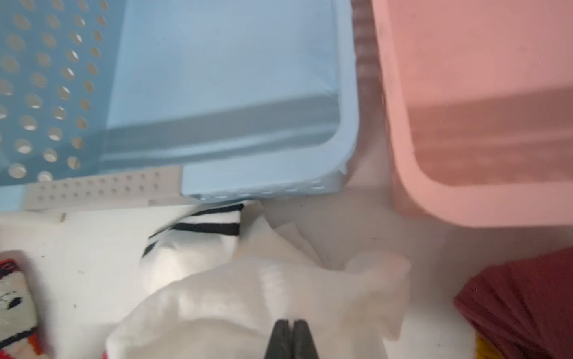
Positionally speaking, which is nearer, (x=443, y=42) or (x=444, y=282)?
(x=444, y=282)

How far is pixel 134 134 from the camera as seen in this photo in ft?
0.718

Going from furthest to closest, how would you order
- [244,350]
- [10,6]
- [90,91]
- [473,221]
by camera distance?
[90,91]
[10,6]
[244,350]
[473,221]

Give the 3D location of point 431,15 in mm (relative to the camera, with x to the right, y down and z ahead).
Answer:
(95, -100, 179)

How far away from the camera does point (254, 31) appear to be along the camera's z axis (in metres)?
0.216

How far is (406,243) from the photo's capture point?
15.3 centimetres

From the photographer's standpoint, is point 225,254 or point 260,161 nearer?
point 260,161

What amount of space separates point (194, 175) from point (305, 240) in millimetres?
86

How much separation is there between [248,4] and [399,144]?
0.199 metres

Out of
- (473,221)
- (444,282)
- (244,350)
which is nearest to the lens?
(473,221)

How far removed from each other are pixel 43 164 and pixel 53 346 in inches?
4.67

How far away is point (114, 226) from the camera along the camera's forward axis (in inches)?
8.04

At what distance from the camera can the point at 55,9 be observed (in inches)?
7.78

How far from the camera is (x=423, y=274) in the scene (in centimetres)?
14.7

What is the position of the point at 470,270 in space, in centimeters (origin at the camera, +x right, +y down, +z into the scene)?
(9.6, 4.5, 14.3)

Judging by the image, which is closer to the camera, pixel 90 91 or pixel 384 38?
pixel 384 38

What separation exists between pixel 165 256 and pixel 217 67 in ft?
0.457

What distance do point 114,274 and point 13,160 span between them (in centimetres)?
9.0

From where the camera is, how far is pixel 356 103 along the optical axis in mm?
90

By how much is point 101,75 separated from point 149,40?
4.9cm

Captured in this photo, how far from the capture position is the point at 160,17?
0.245 meters

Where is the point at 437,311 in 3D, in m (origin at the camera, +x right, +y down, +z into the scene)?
(0.079, 0.064, 0.142)

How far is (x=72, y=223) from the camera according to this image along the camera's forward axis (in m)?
0.215
